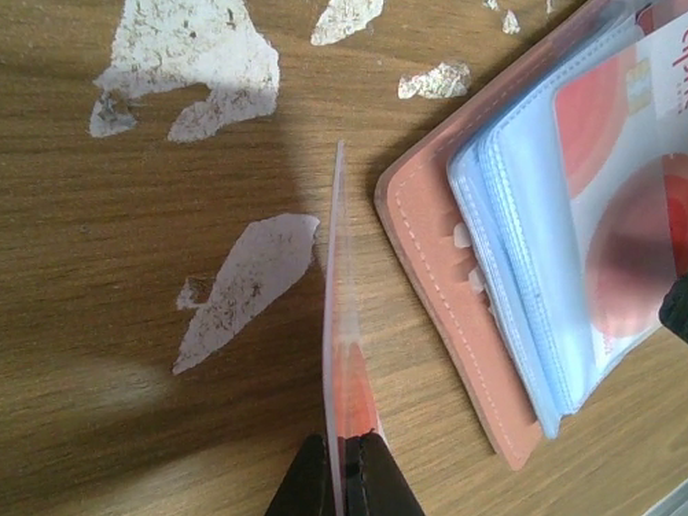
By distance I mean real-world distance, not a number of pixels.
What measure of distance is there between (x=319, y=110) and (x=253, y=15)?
1.9 cm

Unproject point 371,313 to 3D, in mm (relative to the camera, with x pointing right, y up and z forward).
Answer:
(6, -12, 118)

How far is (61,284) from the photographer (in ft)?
0.264

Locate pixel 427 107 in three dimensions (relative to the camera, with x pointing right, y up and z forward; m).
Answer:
(0.018, 0.031, 0.114)

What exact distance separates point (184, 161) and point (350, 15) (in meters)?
0.040

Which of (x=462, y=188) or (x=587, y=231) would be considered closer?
(x=462, y=188)

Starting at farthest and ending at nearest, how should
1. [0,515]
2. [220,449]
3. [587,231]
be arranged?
[587,231], [220,449], [0,515]

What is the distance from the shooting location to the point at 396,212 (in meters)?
0.111

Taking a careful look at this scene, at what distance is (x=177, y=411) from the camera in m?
0.097

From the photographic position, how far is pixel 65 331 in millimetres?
83

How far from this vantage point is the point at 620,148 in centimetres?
13.3

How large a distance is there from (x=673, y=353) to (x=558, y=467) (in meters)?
0.078

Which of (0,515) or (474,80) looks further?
(474,80)

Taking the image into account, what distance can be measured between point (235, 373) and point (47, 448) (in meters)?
0.033

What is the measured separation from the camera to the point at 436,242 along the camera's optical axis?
0.118m

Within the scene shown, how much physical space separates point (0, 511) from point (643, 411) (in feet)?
0.742

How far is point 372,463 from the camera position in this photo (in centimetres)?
7.8

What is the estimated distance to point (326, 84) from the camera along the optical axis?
99 millimetres

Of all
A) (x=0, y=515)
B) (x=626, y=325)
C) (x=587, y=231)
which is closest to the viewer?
(x=0, y=515)

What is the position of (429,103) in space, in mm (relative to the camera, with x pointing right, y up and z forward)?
(18, 32, 114)

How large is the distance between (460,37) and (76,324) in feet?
0.304

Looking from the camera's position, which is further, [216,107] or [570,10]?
[570,10]

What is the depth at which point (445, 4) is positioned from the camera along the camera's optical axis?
4.32 inches
